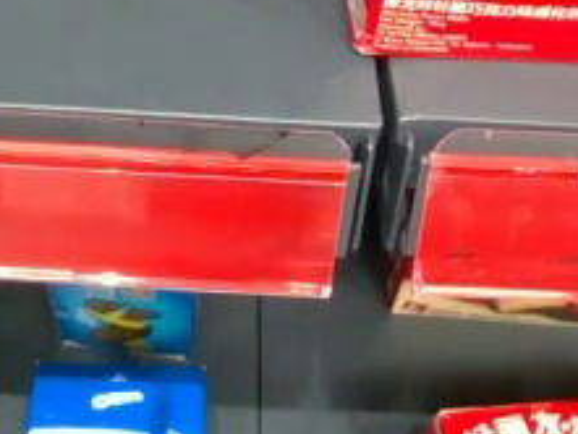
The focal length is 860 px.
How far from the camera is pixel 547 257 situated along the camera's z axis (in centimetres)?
23.1

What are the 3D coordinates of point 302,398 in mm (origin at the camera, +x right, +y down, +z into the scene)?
(8, 126, 608)

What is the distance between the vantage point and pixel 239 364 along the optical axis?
615 millimetres

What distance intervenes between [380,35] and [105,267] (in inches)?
3.82

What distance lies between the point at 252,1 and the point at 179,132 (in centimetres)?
5.2

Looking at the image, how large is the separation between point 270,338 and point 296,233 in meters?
0.41

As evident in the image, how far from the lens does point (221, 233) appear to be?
0.739ft

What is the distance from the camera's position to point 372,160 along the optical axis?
220mm

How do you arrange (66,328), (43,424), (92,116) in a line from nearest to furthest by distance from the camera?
(92,116) < (43,424) < (66,328)

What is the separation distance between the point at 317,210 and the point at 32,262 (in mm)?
79

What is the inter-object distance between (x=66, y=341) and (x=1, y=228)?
0.38 m

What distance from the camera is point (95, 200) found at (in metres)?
0.22

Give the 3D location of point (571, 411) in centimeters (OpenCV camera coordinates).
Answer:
(15.9, 11.0, 50.8)

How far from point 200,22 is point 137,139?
44mm

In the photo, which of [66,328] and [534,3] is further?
[66,328]

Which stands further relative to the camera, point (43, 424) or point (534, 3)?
point (43, 424)

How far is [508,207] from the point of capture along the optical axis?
223 mm

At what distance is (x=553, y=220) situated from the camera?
22.5cm

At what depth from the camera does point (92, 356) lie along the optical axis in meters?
0.59

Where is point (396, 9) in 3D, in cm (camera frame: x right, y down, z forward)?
(2.7, -5.4, 22.1)

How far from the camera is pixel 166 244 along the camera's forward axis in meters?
0.23

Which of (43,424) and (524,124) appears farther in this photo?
(43,424)

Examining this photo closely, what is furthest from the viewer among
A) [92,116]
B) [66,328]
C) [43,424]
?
[66,328]
